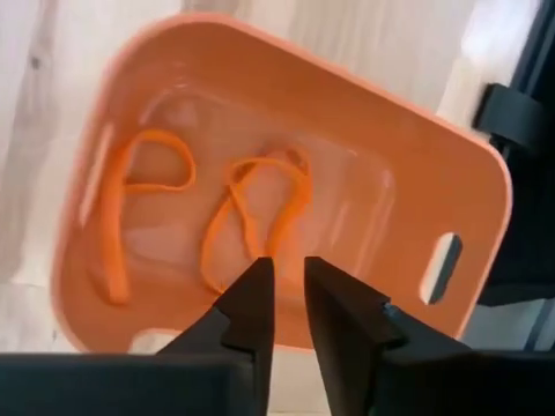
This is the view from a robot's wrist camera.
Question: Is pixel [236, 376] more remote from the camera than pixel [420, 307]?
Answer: No

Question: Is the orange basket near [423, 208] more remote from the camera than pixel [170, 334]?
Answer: Yes

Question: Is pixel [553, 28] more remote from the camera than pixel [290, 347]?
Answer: Yes

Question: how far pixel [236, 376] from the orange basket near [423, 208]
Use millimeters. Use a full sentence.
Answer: The Euclidean distance from pixel [236, 376] to the orange basket near [423, 208] measures 161 mm.

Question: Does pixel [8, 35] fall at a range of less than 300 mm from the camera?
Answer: Yes

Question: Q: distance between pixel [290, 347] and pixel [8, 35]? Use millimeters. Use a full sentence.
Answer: Taking depth into account, pixel [290, 347] and pixel [8, 35] are 158 mm apart.

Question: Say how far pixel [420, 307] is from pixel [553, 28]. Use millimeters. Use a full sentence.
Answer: From pixel [420, 307] to pixel [553, 28] it is 182 mm.

